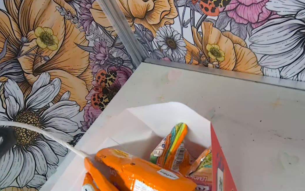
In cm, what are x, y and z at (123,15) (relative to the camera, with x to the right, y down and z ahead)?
(-9.7, -25.8, 75.6)

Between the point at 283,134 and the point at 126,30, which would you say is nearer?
the point at 283,134

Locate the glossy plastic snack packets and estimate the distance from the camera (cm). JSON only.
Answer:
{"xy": [159, 184], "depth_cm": 16.5}

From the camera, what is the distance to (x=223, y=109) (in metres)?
0.493

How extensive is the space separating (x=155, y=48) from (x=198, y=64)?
18.9cm

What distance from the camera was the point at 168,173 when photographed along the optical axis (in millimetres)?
175

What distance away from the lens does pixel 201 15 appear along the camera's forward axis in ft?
1.754

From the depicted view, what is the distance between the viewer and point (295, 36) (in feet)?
1.328

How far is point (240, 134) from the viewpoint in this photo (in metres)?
0.426

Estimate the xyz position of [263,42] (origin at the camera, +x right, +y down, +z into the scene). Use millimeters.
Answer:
(265, -116, 462)

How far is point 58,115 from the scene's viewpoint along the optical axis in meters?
0.687

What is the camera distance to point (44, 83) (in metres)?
0.646

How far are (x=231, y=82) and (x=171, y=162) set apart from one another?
38.8cm

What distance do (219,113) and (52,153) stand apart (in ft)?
1.858

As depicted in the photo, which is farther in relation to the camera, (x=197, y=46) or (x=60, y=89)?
(x=60, y=89)

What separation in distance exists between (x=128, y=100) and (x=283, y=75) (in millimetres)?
478

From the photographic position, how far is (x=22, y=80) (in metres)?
0.606

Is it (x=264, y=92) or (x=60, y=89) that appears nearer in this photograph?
(x=264, y=92)
